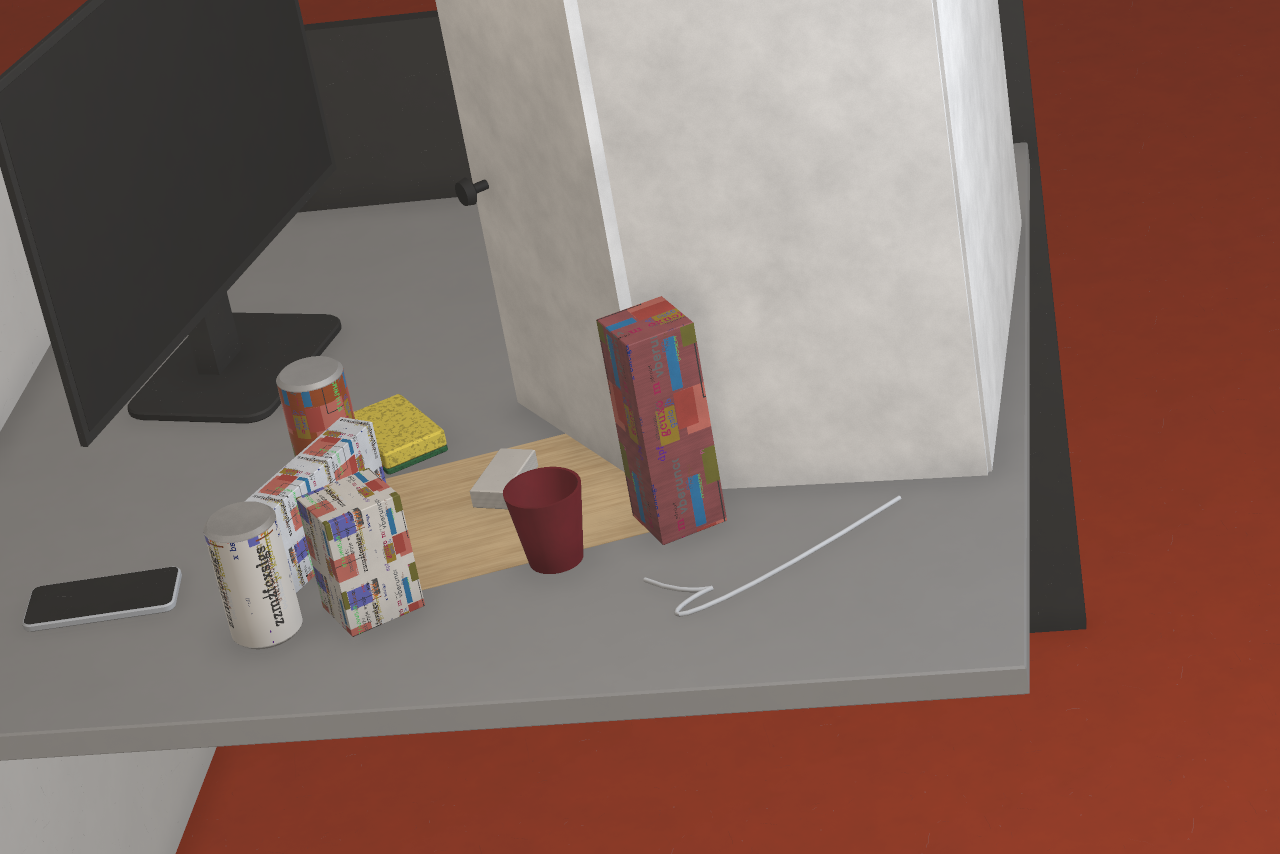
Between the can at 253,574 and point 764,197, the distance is 57 cm.
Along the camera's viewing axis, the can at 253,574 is 270 cm out.
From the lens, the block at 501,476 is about 290 cm away.
